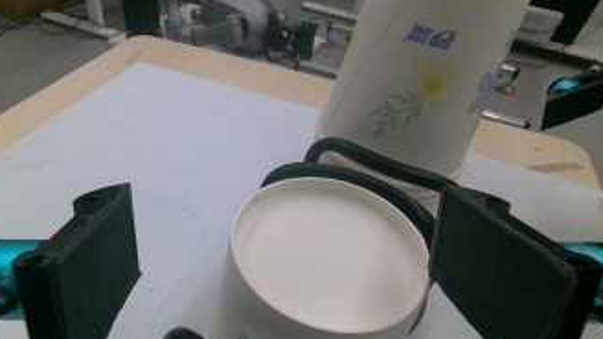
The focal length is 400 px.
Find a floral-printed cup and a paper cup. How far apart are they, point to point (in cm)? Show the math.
Floral-printed cup: at (436, 28), depth ≈ 13.2 cm
Paper cup: at (324, 284), depth ≈ 10.3 cm
Offset in the image plane ≈ 9.0 cm
Depth offset = 13.2 − 10.3 = 2.9 cm
Straight-line distance = √(offset in the image plane² + depth offset²) = √(9.0² + 2.9²) = 9.5 cm
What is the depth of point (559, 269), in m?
0.066
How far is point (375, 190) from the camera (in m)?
0.142
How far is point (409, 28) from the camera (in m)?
0.136
